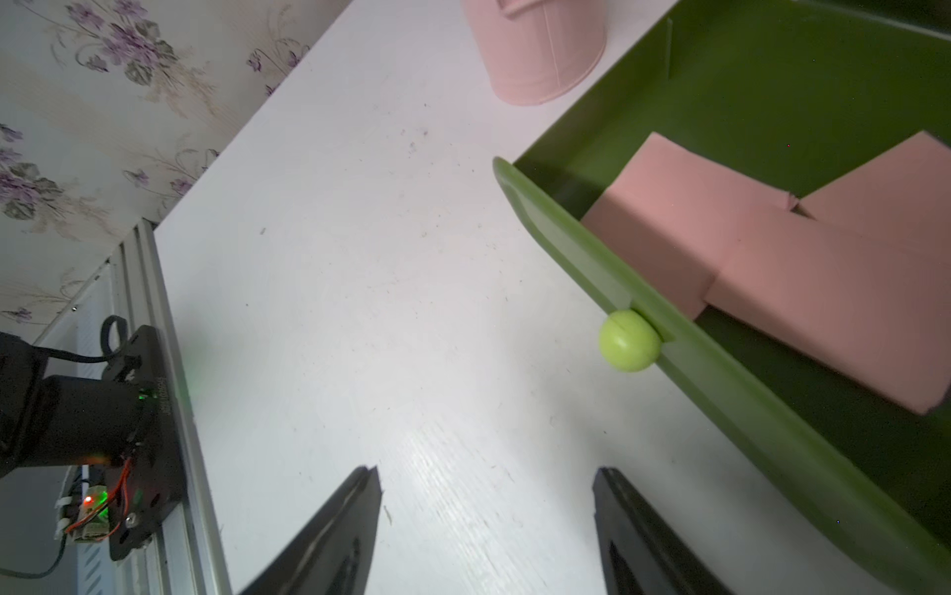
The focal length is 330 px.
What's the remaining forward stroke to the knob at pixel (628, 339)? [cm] About 4.6 centimetres along the axis.
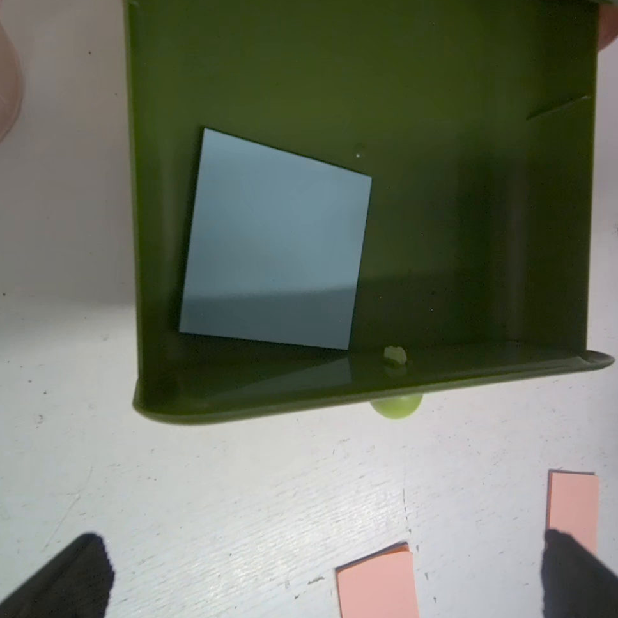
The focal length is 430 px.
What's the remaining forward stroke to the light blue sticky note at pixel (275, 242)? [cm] About 11.5 centimetres along the axis.
